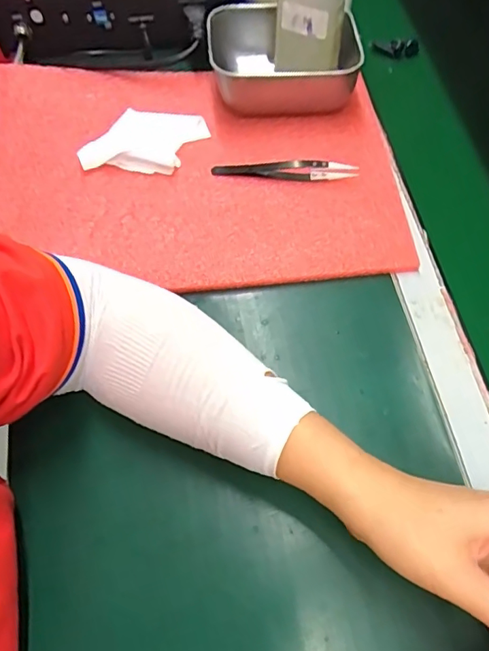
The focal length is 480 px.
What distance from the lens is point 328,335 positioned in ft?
1.21

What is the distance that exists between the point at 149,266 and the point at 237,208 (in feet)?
0.30

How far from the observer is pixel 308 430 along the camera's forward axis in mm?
261

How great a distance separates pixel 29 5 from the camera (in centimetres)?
50.8

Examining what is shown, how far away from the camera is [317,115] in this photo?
1.600 feet

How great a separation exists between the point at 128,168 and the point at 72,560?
321mm

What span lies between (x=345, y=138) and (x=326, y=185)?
61 millimetres

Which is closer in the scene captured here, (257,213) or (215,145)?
(257,213)

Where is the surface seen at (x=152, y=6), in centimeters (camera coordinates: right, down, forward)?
(-8.2, -29.5, 53.1)

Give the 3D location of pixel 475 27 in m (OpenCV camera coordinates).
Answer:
(0.357, -0.444, 0.786)

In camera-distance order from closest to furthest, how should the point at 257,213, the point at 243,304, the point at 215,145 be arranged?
1. the point at 243,304
2. the point at 257,213
3. the point at 215,145

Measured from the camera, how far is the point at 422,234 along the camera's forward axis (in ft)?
1.39

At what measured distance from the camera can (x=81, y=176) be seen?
0.46 metres

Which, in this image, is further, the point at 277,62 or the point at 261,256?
the point at 277,62

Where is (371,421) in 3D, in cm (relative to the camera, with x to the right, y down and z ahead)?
(9.0, 6.9, 32.7)

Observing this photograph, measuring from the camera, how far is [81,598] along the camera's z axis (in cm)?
28.2

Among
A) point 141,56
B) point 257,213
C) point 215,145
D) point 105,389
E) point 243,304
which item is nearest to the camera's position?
point 105,389

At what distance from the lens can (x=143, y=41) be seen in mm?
532

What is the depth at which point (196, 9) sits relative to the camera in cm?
52.6

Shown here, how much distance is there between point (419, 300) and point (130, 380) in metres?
0.23

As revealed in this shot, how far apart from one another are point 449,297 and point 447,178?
38.2 cm

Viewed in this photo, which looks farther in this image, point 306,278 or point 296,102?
point 296,102

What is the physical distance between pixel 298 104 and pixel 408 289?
0.679 ft
